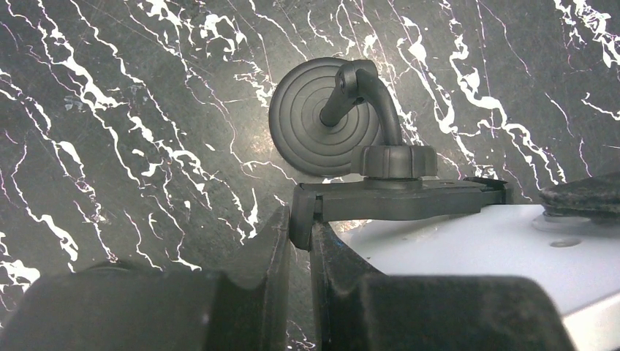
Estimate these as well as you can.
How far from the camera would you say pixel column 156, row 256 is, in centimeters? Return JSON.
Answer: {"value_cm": 31.0}
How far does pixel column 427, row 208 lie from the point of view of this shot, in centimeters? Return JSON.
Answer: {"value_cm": 11.7}
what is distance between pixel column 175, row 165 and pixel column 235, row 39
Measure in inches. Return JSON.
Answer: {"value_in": 5.3}
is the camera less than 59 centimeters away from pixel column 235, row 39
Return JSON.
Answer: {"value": true}
